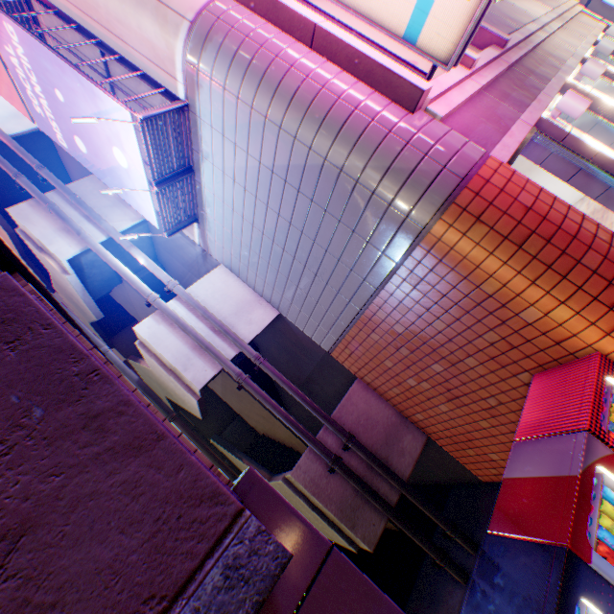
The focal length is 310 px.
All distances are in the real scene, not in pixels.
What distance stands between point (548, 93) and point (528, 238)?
15.1 ft

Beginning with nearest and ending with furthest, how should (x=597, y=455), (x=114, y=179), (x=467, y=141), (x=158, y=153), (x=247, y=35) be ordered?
(x=597, y=455)
(x=467, y=141)
(x=247, y=35)
(x=158, y=153)
(x=114, y=179)

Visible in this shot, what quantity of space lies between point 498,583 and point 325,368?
5.79 m

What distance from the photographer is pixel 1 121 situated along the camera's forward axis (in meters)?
8.94

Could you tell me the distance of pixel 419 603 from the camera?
6.12 metres

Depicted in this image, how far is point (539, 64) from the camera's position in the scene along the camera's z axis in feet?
22.5

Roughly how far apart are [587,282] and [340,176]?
3.24 m

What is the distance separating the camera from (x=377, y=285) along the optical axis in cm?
515

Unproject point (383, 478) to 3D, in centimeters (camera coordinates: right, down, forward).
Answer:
(161, 362, 650)

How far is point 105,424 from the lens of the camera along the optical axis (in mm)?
850

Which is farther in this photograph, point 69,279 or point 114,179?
point 69,279

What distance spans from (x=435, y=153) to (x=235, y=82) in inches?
119

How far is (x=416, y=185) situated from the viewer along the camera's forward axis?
12.8ft

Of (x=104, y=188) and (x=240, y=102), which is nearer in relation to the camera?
(x=240, y=102)

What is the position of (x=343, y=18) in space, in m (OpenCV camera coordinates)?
(0.64, -5.02, 5.35)

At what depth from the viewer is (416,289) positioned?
469 centimetres

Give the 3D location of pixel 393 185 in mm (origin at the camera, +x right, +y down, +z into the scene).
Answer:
(1128, -1577, 3990)

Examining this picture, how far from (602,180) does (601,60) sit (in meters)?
8.76

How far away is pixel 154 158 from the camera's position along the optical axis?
5.51 metres

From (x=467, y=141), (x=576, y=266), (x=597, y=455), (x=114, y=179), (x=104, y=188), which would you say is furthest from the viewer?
(x=104, y=188)

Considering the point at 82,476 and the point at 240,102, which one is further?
the point at 240,102

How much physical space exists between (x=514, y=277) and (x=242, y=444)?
11723 mm

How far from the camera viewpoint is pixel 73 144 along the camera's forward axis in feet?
23.0
